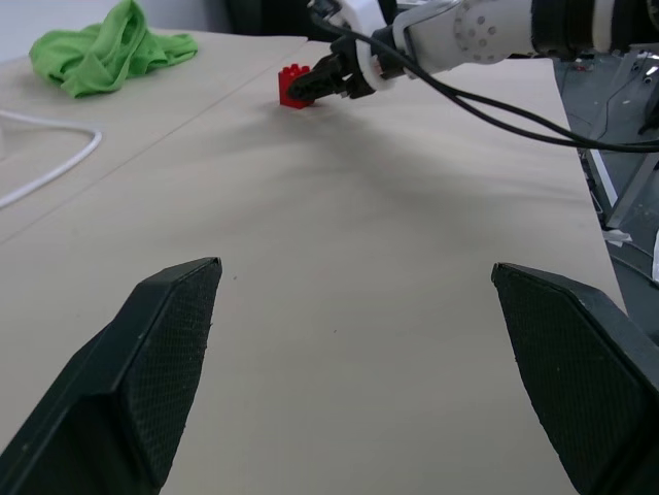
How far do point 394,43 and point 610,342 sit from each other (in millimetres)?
360

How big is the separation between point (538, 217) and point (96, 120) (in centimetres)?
46.9

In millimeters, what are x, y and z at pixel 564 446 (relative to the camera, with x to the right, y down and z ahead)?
(42, 35, 71)

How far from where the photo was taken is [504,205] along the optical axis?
30.5cm

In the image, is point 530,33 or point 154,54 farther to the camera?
point 154,54

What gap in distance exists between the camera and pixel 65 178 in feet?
1.178

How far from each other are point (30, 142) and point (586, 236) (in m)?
0.517

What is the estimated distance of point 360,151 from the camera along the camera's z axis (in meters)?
0.380

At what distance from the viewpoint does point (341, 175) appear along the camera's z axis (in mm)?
346

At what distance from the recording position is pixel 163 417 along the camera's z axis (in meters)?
0.067

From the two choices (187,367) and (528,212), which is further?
(528,212)

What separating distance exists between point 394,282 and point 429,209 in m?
0.085

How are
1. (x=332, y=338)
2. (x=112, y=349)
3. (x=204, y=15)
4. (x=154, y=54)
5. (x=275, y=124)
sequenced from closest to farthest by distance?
(x=112, y=349)
(x=332, y=338)
(x=275, y=124)
(x=154, y=54)
(x=204, y=15)

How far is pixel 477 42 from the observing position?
322mm

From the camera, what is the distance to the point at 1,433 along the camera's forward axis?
171 mm

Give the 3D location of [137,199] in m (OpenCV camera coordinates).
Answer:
(-0.156, -0.040, 0.327)

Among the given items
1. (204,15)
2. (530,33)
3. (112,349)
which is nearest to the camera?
(112,349)

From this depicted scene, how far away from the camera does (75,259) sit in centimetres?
27.0

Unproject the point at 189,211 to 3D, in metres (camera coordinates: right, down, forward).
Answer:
(-0.107, -0.029, 0.311)

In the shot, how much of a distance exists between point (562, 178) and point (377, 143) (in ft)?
0.537

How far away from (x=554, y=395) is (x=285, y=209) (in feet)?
0.828

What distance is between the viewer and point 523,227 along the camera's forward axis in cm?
28.5
